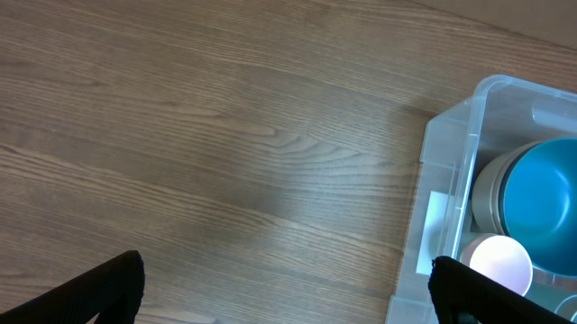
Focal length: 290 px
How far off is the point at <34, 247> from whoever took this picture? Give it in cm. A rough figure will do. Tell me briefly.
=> The z-distance from the camera to the point at <34, 247> is 40 centimetres.
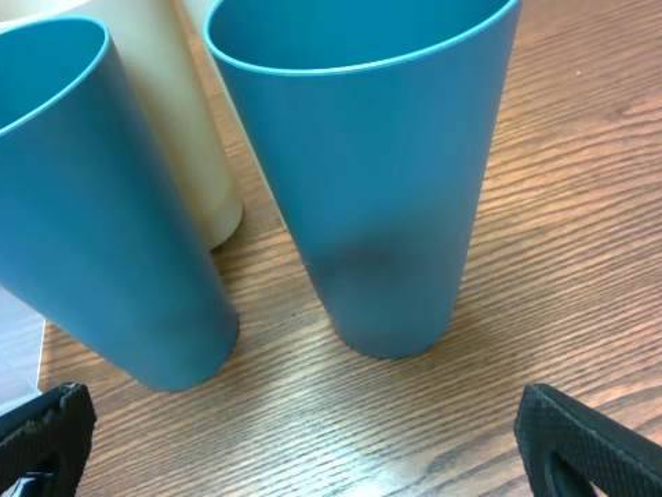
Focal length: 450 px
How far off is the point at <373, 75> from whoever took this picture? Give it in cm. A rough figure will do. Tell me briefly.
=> The z-distance from the camera to the point at <373, 75> is 10 centimetres.
